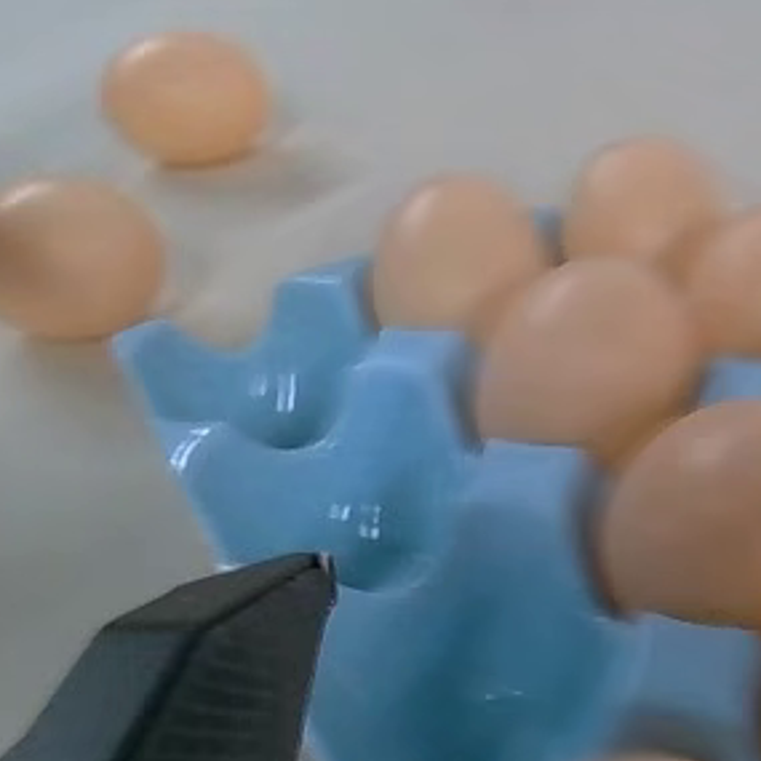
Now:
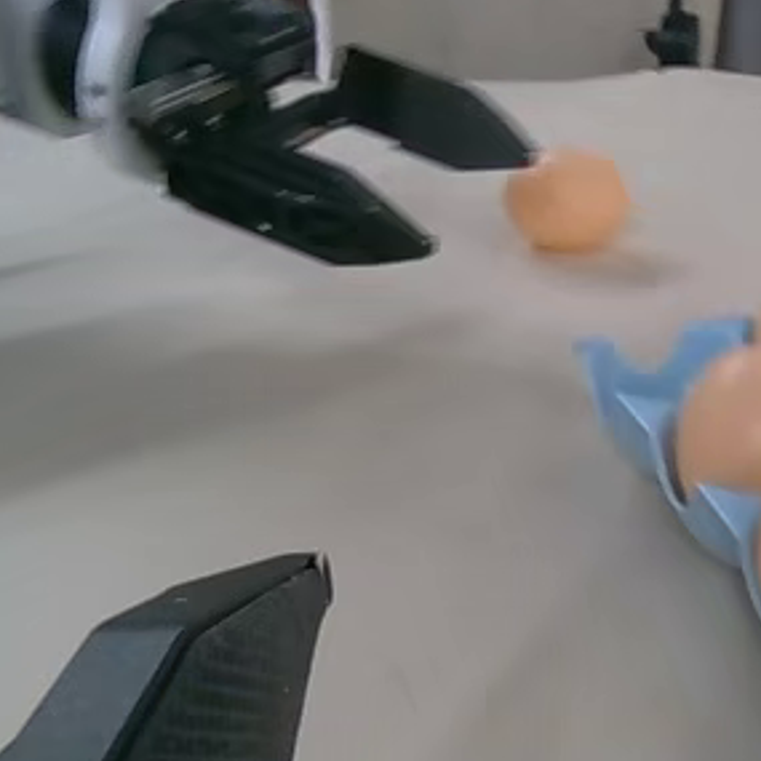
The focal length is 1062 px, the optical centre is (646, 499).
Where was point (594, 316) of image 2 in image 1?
[219, 259]
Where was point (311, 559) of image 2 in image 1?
on the gripper
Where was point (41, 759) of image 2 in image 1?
on the gripper
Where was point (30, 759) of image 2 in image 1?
on the gripper
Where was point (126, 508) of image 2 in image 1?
out of view
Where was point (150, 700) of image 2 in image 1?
on the gripper
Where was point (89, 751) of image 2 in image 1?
on the gripper
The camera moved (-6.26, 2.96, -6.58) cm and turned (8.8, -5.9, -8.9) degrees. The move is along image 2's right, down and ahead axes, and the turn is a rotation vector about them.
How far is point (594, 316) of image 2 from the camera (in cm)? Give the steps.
In image 1: (219, 259)
Lens distortion: small
With the camera's turn undone = (219, 259) rotated by (-8.8, 5.9, 8.9) degrees = (377, 380)
Shift in x = 377 - 594 = -217 px
Pixels from centre = 377 - 646 = -269 px
Depth = (focal length × move right - pixels from centre × move ahead) / shift = (1062 × (-6.26) - (-269) × (-6.58)) / (-217) = (-6648.12 - 1770.02) / (-217) = -8418.14 / (-217) = 38.8 cm
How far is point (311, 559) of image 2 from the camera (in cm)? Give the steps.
In image 1: it moves with the camera, so can't triangulate
Depth ≈ 9.6 cm
